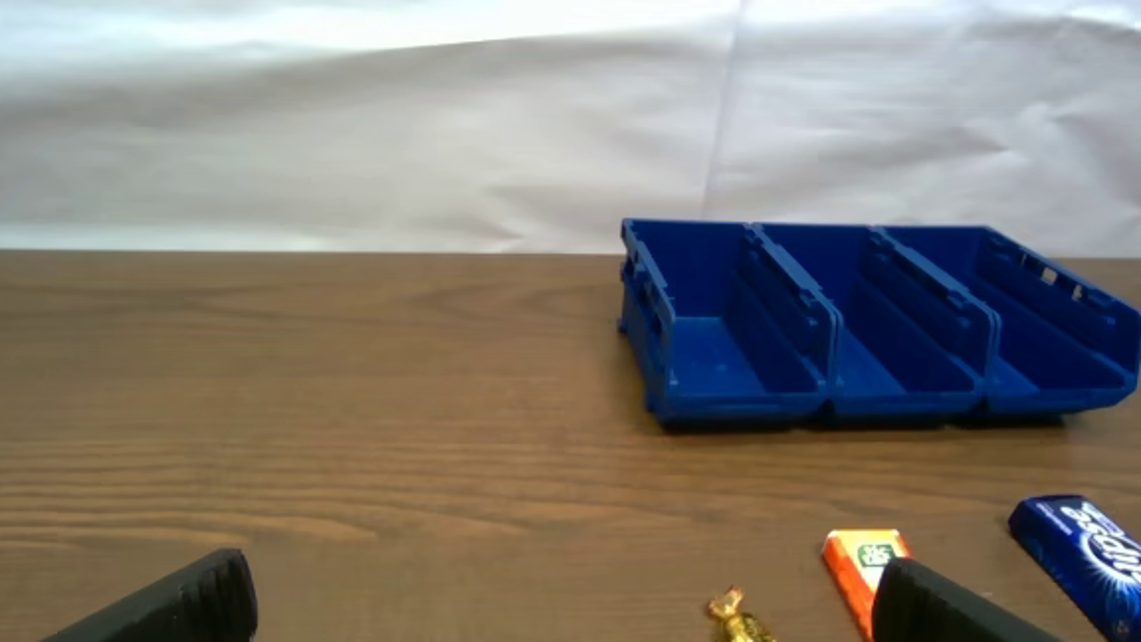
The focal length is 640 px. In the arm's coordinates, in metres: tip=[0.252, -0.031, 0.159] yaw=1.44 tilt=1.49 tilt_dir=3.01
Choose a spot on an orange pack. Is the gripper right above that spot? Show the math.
Orange pack: pixel (862, 575)
Where the gripper would land: below the picture
Offset right in the picture ≈ 0.148 m
Offset up in the picture ≈ 0.141 m
Picture right, in the arm's axes = (cos(yaw), sin(yaw)) = (cos(1.44), sin(1.44)) = (0.130, 0.991)
Picture up, in the arm's axes = (-sin(yaw), cos(yaw)) = (-0.991, 0.130)
Move = offset right * picture right + offset up * picture up = 0.148 * (0.130, 0.991) + 0.141 * (-0.991, 0.130) = (-0.120, 0.165) m
Target = tip + move = (0.252, -0.031) + (-0.120, 0.165) = (0.132, 0.134) m
Distance to move = sqrt((-0.120)^2 + 0.165^2) = 0.204 m
Lined up (within 0.02 m)? 0.204 >= 0.02, so no
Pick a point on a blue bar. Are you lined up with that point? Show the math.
Blue bar: pixel (1100, 567)
Where the gripper would land: below the picture
Offset right in the picture ≈ 0.252 m
Offset up in the picture ≈ 0.141 m
Picture right, in the arm's axes = (cos(yaw), sin(yaw)) = (cos(1.44), sin(1.44)) = (0.130, 0.991)
Picture up, in the arm's axes = (-sin(yaw), cos(yaw)) = (-0.991, 0.130)
Move = offset right * picture right + offset up * picture up = 0.252 * (0.130, 0.991) + 0.141 * (-0.991, 0.130) = (-0.107, 0.268) m
Target = tip + move = (0.252, -0.031) + (-0.107, 0.268) = (0.145, 0.237) m
Distance to move = sqrt((-0.107)^2 + 0.268^2) = 0.289 m
Lined up (within 0.02 m)? 0.289 >= 0.02, so no
